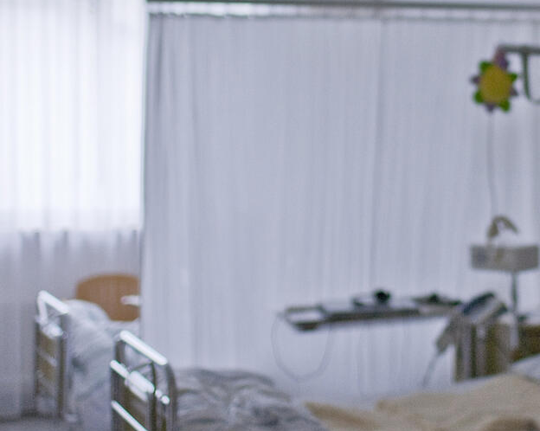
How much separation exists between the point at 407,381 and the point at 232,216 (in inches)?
41.4

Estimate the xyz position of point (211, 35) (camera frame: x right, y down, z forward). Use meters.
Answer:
(-0.22, -0.66, 3.69)

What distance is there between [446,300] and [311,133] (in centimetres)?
87

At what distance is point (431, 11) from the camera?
4.98m

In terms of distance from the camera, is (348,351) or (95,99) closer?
(348,351)

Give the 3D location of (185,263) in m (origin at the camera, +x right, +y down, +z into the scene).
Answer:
(-0.31, 0.18, 3.68)

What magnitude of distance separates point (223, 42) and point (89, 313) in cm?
167

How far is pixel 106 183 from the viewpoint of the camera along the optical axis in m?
5.42

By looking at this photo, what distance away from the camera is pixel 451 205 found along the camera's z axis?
408cm

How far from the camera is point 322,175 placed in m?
3.86

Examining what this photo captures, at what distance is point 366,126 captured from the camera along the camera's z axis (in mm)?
3921

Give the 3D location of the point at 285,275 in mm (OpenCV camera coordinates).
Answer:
(58, 230, 3839)

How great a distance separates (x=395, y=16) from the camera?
13.0 feet

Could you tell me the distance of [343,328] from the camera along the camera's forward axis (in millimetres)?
3965

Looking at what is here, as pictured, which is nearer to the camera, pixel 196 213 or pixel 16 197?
pixel 196 213

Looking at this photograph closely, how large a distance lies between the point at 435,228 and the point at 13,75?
2488 millimetres

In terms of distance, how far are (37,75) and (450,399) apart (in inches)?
114

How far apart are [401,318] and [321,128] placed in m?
0.79

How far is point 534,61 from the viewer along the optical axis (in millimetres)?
4275

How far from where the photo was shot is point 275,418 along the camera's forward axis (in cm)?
308
